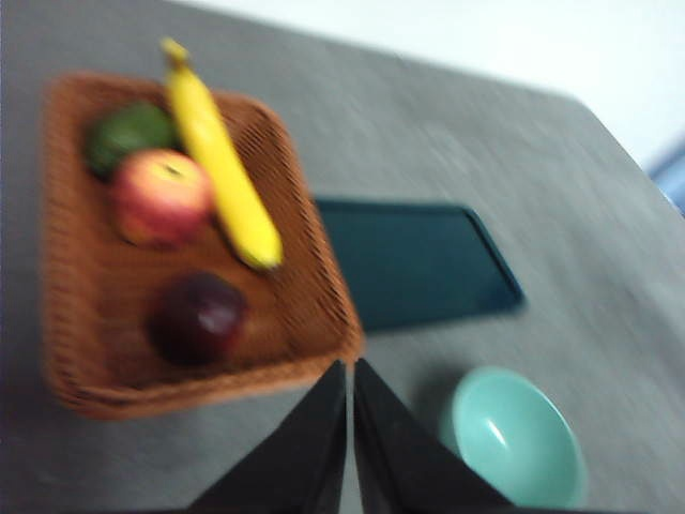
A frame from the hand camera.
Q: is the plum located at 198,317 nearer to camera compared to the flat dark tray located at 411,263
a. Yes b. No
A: a.
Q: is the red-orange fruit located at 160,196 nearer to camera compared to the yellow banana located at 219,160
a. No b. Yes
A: b.
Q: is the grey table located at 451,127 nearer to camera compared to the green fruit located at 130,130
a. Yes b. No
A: b.
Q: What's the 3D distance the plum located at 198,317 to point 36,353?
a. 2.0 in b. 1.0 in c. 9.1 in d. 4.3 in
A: d.
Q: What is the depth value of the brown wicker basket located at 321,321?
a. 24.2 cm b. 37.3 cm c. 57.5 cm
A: b.
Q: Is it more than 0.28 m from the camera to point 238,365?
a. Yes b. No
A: a.
